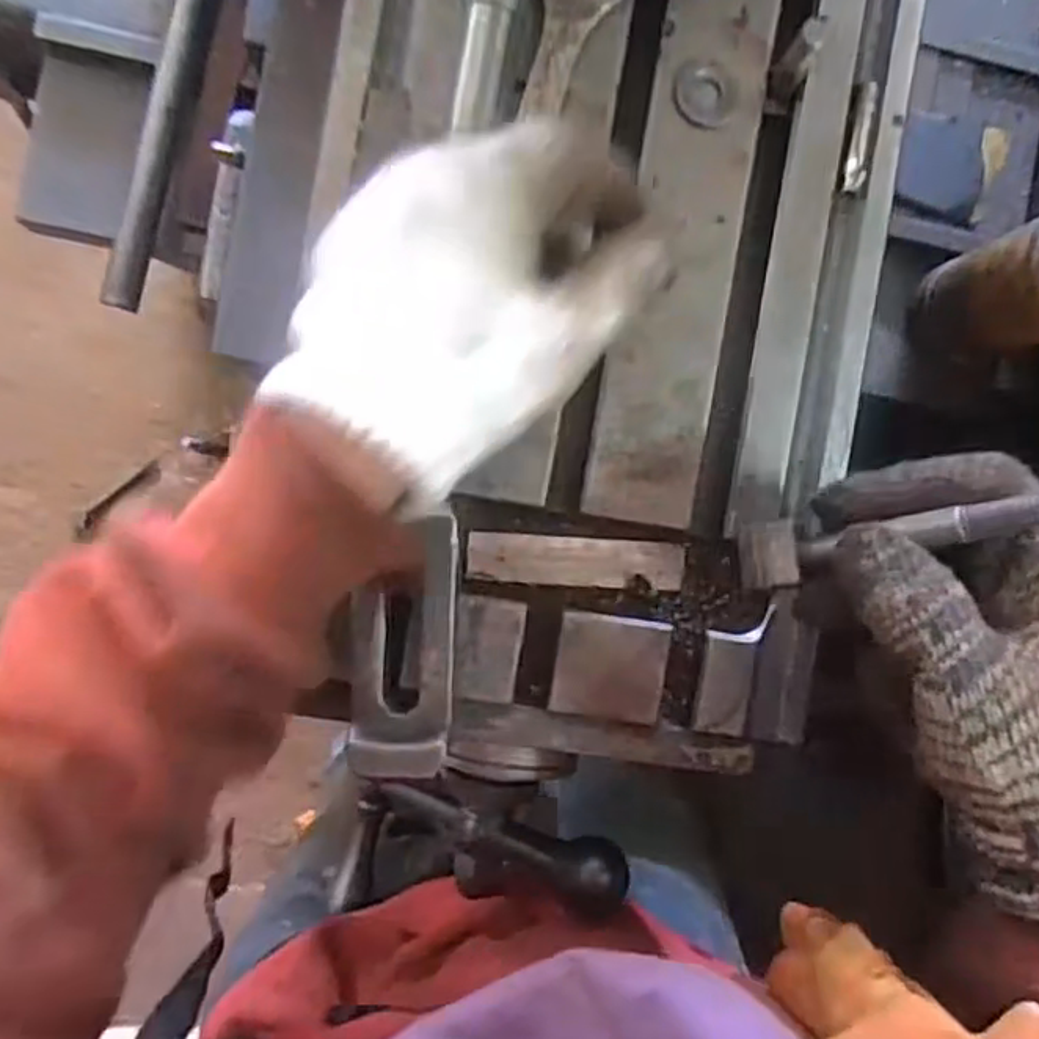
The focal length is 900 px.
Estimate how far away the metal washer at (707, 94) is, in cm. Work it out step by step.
Opposite edges: (703, 61), (703, 129)
Actual size ≈ 3.0 cm
Size in the image = 129 - 61 = 68 px
Depth = focal length * actual size / size in the image = 900 * 3.0 / 68 = 39.7 cm
